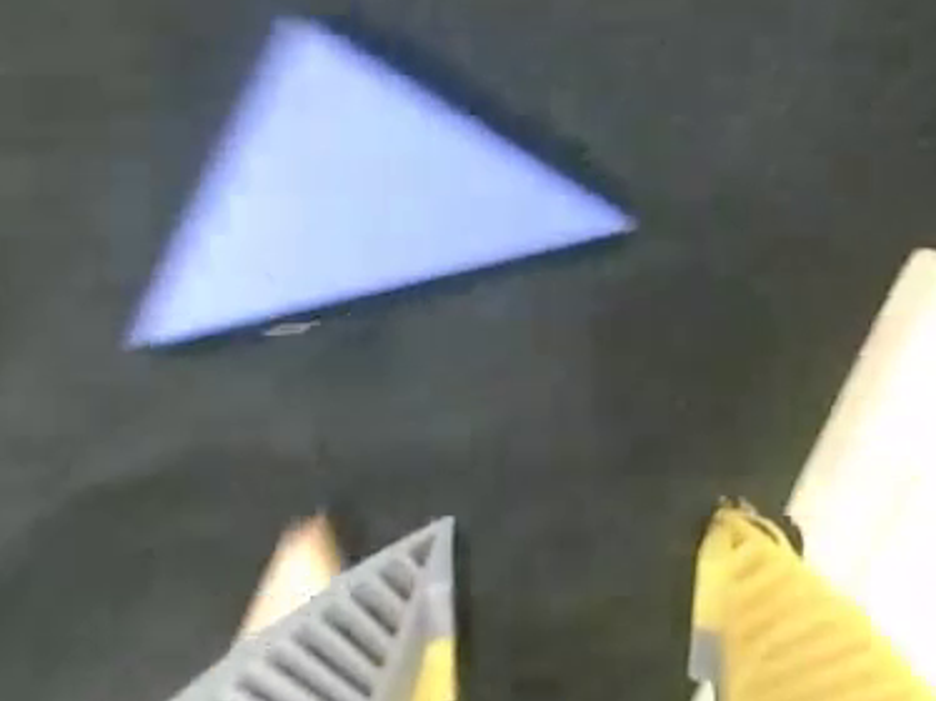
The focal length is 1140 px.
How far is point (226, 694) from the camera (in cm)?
9.7
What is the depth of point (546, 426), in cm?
15.7
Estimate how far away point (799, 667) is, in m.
0.102
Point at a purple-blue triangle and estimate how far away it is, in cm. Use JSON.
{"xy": [346, 184], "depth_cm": 12.8}
